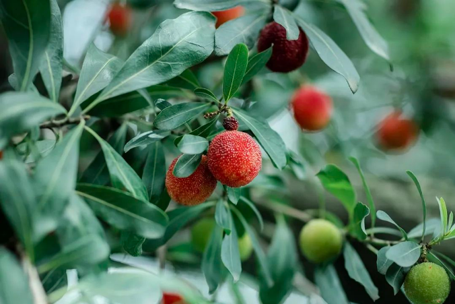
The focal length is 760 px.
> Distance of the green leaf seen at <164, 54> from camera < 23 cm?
No.
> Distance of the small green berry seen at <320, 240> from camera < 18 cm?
No.
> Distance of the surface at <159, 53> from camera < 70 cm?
Yes.
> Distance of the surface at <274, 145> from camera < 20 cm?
No.
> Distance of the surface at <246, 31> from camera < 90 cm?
Yes.
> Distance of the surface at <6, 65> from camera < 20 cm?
No.
